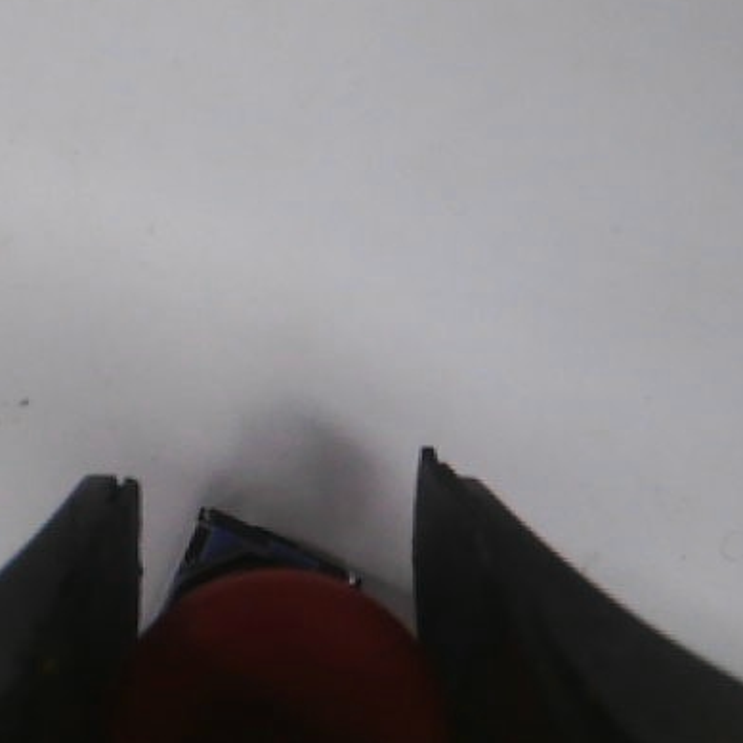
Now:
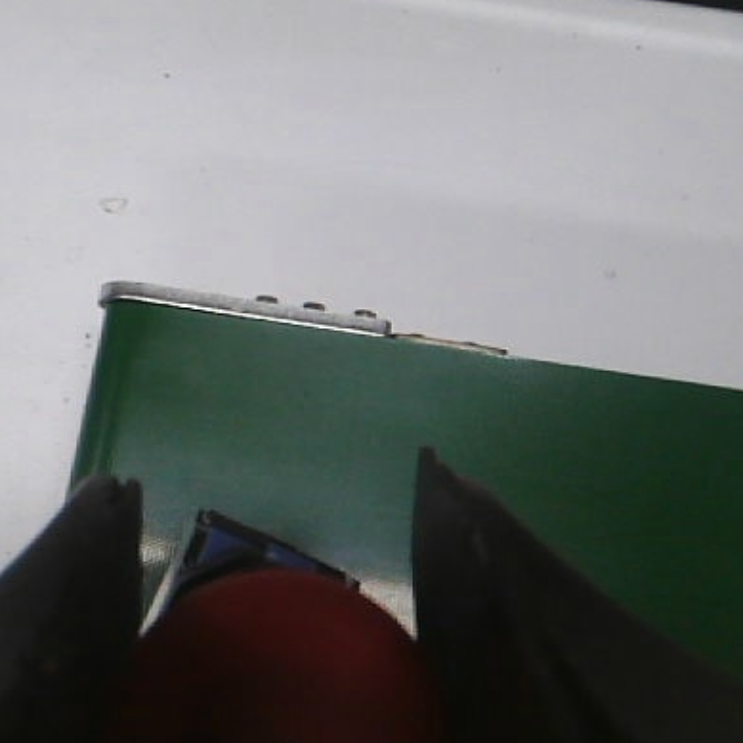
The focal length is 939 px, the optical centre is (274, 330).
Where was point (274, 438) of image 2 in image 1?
out of view
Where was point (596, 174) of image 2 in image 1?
out of view
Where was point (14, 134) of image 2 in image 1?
[678, 289]
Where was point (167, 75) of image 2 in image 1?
out of view
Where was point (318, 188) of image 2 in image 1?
out of view
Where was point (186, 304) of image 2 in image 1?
out of view
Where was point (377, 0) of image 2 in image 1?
out of view
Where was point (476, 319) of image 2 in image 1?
out of view
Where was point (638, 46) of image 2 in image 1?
out of view
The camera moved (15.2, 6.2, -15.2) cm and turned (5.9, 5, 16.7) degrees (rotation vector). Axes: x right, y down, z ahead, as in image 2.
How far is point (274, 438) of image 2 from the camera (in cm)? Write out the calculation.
Same point in image 1: out of view, so can't triangulate
Estimated depth: about 24.8 cm
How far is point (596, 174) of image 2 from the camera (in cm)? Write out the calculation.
Same point in image 1: out of view, so can't triangulate
Estimated depth: about 34.8 cm
